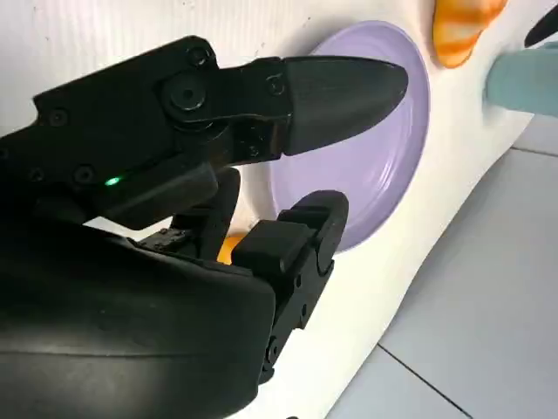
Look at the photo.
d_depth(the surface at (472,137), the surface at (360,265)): 7.6 centimetres
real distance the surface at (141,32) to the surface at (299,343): 34.8 centimetres
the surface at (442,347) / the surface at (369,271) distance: 19.2 centimetres
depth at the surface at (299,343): 39.9 centimetres
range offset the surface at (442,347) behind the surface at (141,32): 32.9 centimetres
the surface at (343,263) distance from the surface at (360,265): 4.2 centimetres
